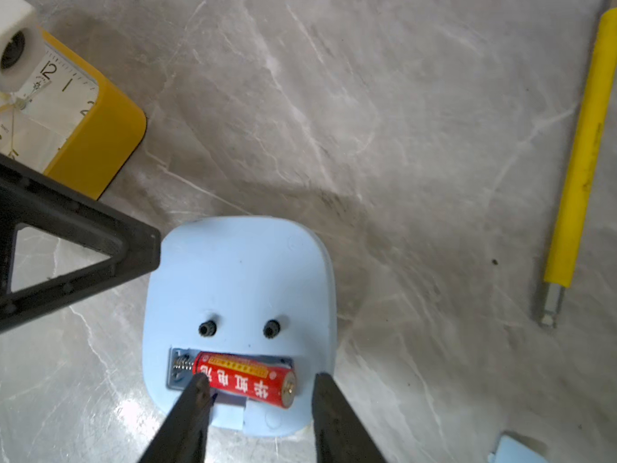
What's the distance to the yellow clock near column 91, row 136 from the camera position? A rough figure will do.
around 16 cm

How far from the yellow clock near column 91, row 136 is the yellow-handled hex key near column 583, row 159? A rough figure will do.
around 26 cm

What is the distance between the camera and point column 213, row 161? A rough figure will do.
around 19 cm

